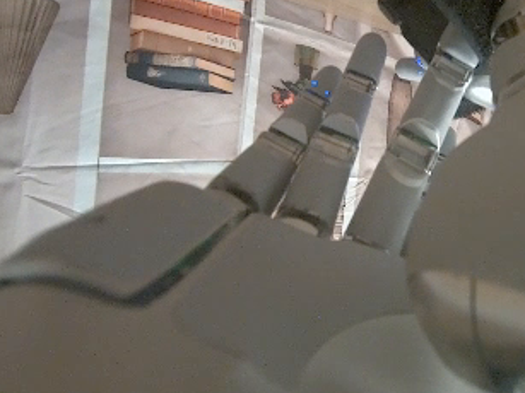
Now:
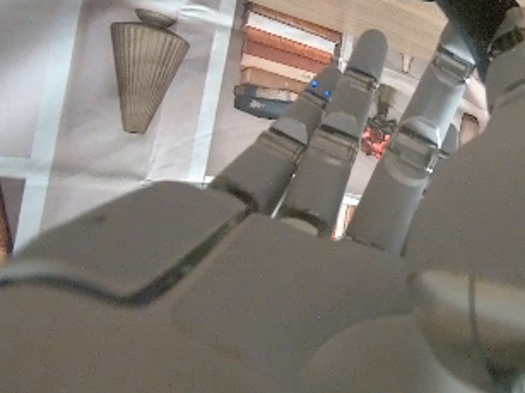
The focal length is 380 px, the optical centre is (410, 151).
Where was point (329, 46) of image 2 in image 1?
[237, 5]
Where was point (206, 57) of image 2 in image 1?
[83, 19]
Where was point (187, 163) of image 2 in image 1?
[74, 144]
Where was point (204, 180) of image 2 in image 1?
[99, 162]
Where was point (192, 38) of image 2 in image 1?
out of view
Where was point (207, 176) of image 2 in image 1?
[103, 157]
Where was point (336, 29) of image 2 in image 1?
out of view
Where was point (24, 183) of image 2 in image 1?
out of view
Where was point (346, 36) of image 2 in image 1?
out of view
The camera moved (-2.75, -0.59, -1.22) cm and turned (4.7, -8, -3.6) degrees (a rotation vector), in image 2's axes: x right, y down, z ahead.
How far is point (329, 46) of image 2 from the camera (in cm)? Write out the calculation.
In image 1: (237, 5)
Lens distortion: small, but non-square pixels can throw off triangulation
Depth by eye ≈ 57.2 cm
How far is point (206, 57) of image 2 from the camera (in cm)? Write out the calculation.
In image 1: (83, 19)
Lens distortion: small, but non-square pixels can throw off triangulation
Depth by eye ≈ 48.6 cm
